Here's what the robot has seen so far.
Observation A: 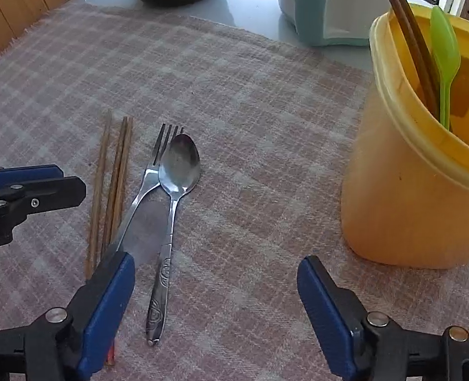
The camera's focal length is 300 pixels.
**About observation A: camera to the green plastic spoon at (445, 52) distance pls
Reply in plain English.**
Estimated at 11.7 centimeters.

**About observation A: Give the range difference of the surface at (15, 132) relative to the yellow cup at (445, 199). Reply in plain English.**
It's 18.7 centimeters farther away.

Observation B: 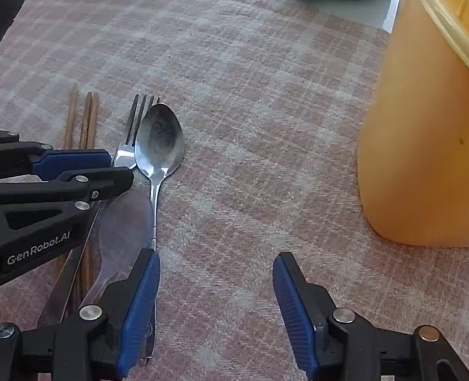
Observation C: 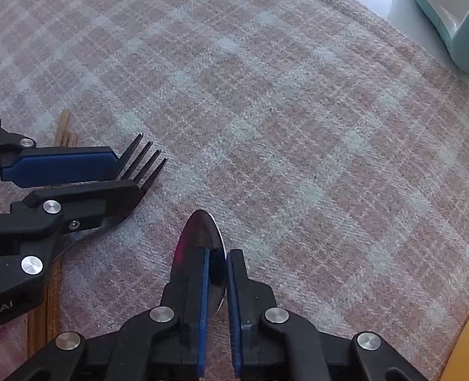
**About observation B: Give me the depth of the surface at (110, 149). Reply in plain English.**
Maybe 20.4 centimeters.

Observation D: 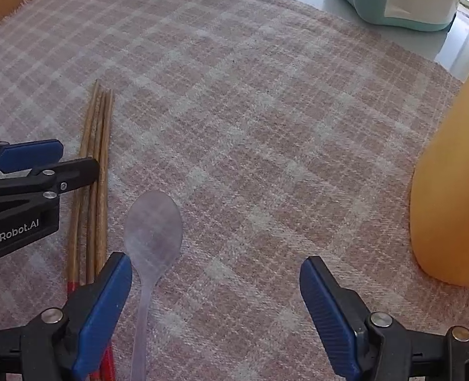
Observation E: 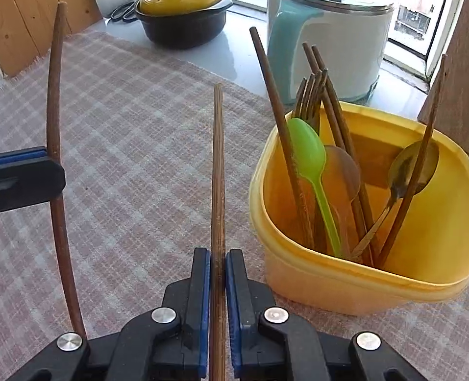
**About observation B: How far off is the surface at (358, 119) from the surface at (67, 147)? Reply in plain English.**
I'd say 22.0 centimeters.

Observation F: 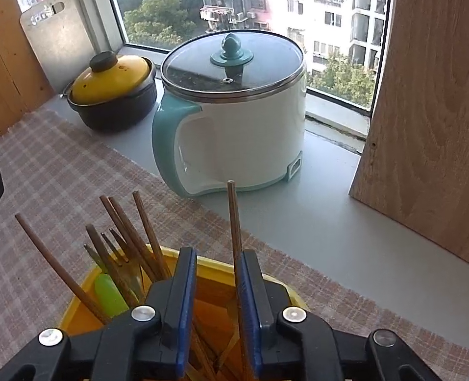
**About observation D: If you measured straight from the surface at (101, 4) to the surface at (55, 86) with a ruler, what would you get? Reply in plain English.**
About 15.2 centimeters apart.

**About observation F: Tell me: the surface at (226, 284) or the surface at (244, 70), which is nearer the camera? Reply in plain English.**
That would be the surface at (226, 284).

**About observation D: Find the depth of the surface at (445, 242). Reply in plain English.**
Depth: 12.7 centimeters.

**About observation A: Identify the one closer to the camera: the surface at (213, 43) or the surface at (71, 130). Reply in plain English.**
Closer: the surface at (71, 130)

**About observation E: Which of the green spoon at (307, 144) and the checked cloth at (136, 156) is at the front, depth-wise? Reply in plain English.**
Looks like the green spoon.

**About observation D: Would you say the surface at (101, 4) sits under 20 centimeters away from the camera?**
Nope.

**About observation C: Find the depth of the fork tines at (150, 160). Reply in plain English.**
I'd estimate 15.1 centimeters.

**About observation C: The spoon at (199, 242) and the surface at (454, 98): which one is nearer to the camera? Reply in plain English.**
The spoon at (199, 242) is nearer.

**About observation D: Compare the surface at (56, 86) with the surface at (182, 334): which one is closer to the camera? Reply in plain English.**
The surface at (182, 334).

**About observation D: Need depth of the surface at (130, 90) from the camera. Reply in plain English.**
23.0 centimeters from the camera.

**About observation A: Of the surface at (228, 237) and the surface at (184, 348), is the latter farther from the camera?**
Nope.

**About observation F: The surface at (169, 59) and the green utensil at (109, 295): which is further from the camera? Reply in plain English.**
The surface at (169, 59) is further away.

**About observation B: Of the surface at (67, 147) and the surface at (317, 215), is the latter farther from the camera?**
Nope.

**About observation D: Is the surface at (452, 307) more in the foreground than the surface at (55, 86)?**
Yep.

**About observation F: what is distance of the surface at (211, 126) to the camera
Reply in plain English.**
It's roughly 29.8 centimeters from the lens.

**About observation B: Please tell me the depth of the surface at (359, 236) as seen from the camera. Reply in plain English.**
Somewhere near 16.9 centimeters.

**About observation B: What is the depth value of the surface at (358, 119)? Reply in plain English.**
20.2 centimeters.

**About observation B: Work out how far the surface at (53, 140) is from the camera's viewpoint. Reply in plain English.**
The surface at (53, 140) sits about 21.1 centimeters away.

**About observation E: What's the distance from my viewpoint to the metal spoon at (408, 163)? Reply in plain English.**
It's roughly 19.4 centimeters from the lens.

